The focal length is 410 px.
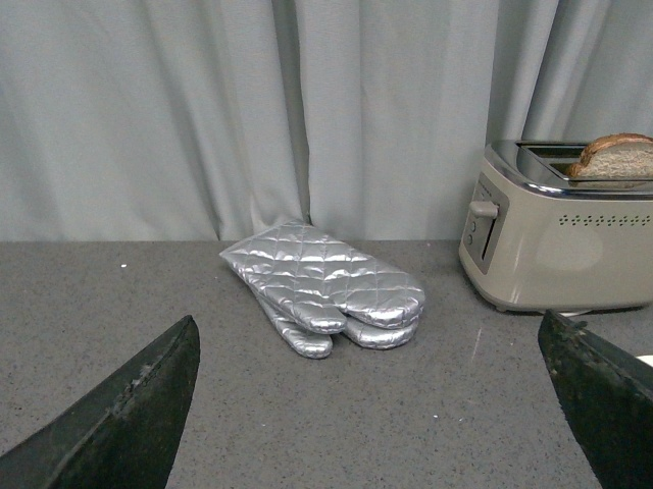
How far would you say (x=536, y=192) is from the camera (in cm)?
44.0

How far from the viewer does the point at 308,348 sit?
1.512ft

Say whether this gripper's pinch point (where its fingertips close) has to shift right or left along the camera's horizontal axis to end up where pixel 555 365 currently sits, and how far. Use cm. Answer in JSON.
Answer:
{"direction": "right", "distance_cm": 4.2}

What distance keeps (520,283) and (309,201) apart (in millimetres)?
320

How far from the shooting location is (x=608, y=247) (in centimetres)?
46.6

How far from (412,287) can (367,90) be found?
0.279 meters

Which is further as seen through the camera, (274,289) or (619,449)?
(274,289)

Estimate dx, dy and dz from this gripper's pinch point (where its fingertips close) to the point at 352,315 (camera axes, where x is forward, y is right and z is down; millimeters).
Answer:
(383, 21, 59)

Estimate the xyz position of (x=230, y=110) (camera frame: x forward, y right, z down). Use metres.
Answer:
(0.569, -0.135, -0.196)

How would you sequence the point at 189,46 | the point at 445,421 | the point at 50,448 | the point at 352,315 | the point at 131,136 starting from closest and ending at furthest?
the point at 50,448 < the point at 445,421 < the point at 352,315 < the point at 189,46 < the point at 131,136

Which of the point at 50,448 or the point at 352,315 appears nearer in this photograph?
the point at 50,448

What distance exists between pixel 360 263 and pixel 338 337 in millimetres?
114

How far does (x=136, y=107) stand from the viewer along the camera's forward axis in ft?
1.800

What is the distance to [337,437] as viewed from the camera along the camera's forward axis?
1.257 ft

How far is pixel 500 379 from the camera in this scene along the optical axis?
0.445m

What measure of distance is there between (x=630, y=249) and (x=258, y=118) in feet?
1.597

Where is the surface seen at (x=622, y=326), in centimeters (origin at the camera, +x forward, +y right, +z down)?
(52.1, 38.4, 9.8)

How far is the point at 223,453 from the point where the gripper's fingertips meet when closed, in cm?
32.9

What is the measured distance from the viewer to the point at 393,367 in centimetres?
45.8

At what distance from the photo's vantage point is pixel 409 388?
433mm

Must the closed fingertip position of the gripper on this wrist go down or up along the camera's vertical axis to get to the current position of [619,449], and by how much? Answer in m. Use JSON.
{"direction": "down", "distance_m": 0.019}

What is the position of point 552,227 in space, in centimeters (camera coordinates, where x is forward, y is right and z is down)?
(45.1, 25.3, -2.5)

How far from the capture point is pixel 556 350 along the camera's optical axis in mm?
91

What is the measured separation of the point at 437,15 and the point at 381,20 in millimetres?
70

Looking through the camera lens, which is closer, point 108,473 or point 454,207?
point 108,473

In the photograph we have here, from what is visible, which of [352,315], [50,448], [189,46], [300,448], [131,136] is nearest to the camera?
[50,448]

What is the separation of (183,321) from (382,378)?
1.258 ft
